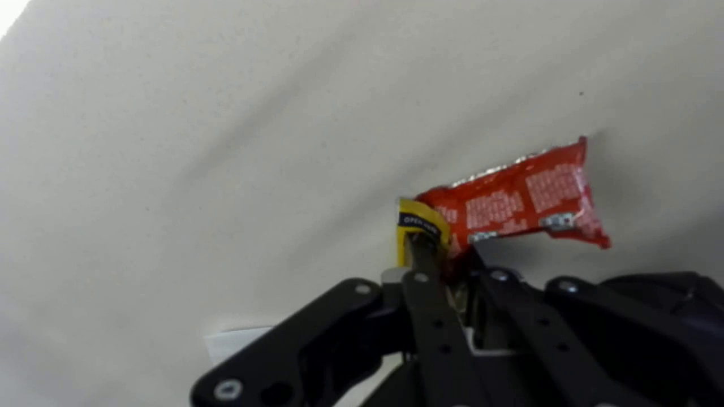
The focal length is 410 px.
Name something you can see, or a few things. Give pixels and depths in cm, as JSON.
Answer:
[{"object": "red sachet", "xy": [526, 194], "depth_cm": 14.5}, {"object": "yellow sachet", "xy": [423, 216], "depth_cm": 15.8}]

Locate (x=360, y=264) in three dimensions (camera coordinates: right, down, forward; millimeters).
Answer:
(-2, 26, 182)

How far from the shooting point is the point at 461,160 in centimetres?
15.9

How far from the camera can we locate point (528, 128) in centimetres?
15.3

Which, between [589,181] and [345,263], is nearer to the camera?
[589,181]

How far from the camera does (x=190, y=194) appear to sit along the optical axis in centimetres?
17.2

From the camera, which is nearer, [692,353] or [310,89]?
[692,353]

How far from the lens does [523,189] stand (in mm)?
147

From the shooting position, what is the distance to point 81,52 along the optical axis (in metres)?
0.151

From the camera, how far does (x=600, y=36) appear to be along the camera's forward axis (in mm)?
139

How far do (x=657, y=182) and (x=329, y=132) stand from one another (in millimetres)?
127

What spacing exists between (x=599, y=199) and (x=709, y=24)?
66mm

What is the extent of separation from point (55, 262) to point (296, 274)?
11.1cm

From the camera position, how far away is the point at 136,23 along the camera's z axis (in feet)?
0.477

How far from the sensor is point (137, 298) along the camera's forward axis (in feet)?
0.645

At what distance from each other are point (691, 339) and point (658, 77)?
92 millimetres

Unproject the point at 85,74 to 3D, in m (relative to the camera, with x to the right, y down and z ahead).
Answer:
(-0.104, -0.049, 0.154)

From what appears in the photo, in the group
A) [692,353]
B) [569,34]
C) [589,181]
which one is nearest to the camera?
[692,353]
